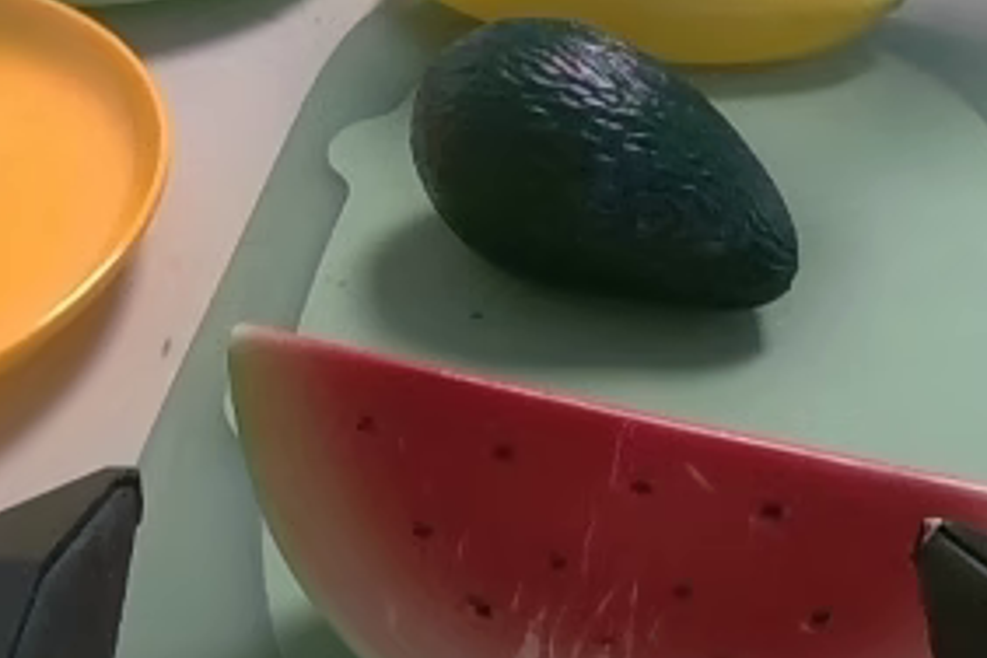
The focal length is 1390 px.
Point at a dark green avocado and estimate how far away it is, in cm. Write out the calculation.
Pixel: (579, 166)
Endpoints: (414, 124), (777, 196)
Apparent size = sqrt((777 - 414)**2 + (196 - 124)**2) = 370 px
Actual size ~ 8.2 cm
Depth = focal length * actual size / apparent size = 1390 * 8.2 / 370 = 30.8 cm
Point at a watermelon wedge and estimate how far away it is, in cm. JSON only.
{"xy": [610, 589], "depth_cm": 21.0}
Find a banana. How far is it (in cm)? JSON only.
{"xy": [687, 8], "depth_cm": 38.4}
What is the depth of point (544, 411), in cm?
20.3
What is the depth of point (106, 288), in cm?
32.6
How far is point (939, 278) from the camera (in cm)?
33.4
